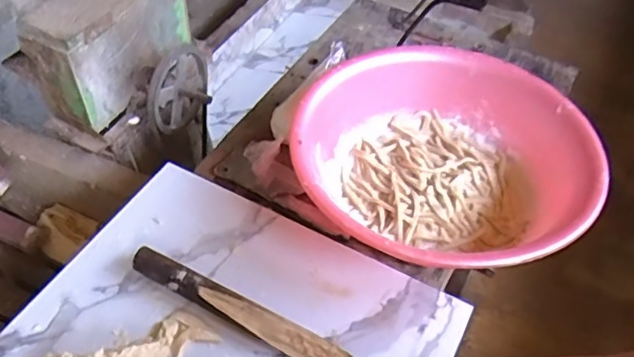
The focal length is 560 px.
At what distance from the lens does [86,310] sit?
71.9 centimetres

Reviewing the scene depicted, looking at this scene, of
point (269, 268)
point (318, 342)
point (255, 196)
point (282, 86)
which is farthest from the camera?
point (282, 86)

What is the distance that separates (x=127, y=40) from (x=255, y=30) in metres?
1.271

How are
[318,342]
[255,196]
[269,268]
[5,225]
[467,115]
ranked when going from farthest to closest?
[5,225]
[467,115]
[255,196]
[269,268]
[318,342]

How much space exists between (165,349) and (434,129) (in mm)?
551

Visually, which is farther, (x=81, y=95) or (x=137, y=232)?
(x=81, y=95)

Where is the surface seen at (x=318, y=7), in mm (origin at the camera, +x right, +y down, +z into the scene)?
(9, -825, 2692)

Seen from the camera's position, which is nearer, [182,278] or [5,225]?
[182,278]

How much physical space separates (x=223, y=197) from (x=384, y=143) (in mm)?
280

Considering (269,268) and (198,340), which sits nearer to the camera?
(198,340)

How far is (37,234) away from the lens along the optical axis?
3.895 feet

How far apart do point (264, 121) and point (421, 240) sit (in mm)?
335

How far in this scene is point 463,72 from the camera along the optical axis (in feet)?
3.037

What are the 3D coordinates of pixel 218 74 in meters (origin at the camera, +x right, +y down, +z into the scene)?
(-0.392, -0.415, 2.227)

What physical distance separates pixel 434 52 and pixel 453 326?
0.438m

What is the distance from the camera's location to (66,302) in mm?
723

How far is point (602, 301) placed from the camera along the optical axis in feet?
5.691

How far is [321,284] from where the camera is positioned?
750 mm

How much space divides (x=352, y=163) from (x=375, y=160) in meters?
0.037

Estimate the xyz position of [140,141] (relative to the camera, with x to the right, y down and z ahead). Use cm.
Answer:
(-39.1, -8.1, 122.5)

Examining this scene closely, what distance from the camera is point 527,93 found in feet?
2.908

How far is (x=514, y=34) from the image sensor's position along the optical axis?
226.5 centimetres

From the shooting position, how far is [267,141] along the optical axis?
90.2 centimetres
